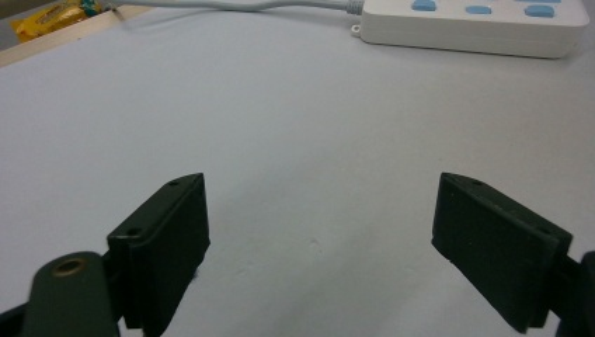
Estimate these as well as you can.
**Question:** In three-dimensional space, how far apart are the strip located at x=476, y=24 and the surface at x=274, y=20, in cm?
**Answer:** 19.2 centimeters

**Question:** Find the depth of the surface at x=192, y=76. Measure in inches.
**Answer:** 10.8 inches

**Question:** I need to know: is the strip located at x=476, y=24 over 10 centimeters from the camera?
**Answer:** yes

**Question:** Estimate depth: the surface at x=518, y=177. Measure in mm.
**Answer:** 182 millimeters

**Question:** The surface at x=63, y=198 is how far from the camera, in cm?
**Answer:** 20.3 centimeters

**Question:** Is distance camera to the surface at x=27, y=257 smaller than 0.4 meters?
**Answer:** yes

